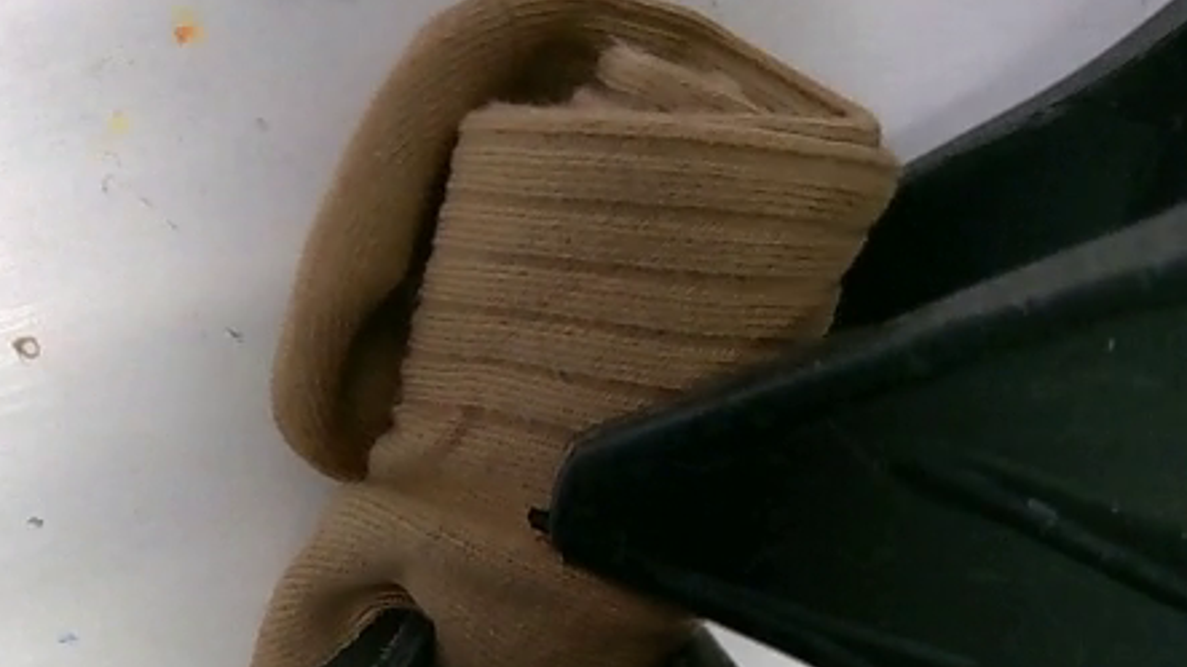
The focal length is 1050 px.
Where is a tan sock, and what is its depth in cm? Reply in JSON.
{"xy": [590, 210], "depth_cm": 10.9}
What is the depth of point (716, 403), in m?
0.097
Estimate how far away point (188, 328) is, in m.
0.138
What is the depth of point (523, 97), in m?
0.124
